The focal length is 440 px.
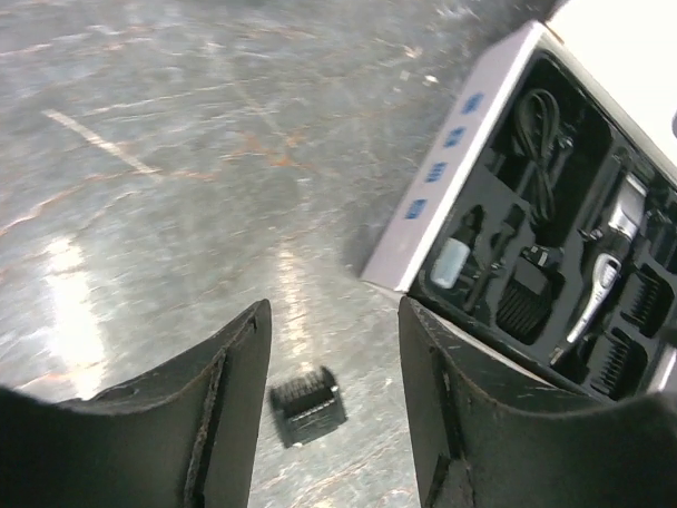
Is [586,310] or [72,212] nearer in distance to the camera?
[72,212]

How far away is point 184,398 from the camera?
0.071 metres

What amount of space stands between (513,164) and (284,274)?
0.195 meters

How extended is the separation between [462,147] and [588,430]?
10.41 inches

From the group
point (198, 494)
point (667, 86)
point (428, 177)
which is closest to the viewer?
point (198, 494)

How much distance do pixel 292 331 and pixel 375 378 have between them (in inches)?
3.05

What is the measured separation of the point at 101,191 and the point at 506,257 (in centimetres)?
26.4

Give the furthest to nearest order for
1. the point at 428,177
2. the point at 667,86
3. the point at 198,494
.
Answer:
1. the point at 667,86
2. the point at 428,177
3. the point at 198,494

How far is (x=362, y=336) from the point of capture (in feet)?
1.067

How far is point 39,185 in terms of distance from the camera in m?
0.245

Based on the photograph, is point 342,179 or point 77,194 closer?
point 77,194

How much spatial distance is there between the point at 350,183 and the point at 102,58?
170 millimetres

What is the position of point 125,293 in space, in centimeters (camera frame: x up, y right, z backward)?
(-2.4, -13.0, -26.5)

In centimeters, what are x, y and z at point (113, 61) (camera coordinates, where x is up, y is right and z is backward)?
(11.2, -13.2, -25.4)

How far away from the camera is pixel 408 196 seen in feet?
1.048

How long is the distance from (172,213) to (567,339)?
12.13 inches

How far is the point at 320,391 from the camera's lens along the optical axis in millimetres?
307

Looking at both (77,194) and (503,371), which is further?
(77,194)

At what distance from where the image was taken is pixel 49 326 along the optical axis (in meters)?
0.251

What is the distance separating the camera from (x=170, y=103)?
0.874 feet

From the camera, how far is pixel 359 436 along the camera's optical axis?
33.0 cm

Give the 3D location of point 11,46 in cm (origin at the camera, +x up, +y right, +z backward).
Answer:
(11.3, -17.7, -23.6)

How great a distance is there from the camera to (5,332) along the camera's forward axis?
243 mm
